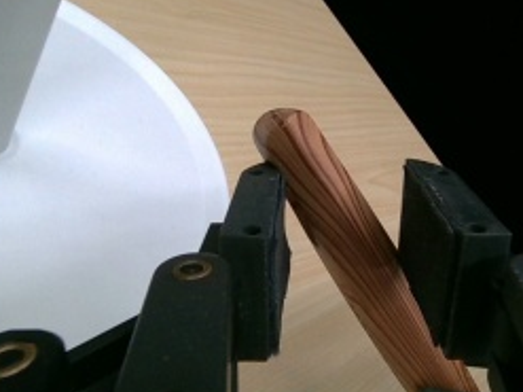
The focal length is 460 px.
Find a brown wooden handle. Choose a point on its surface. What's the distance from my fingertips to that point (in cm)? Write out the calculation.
Where the fingertips would meet: at (356, 209), depth ≈ 11.2 cm
Brown wooden handle: at (339, 219), depth ≈ 11.0 cm
Ahead = object depth − fingertip depth = 11.0 − 11.2 = -0.2 cm
Right of the fingertips ≈ -0.4 cm
Down from the fingertips ≈ 0.2 cm
Distance = √(ahead² + right² + down²) = √((-0.2)² + (-0.4)² + 0.2²) = 0.5 cm
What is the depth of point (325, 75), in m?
0.41
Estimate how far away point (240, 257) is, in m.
0.08
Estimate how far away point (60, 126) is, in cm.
19.2
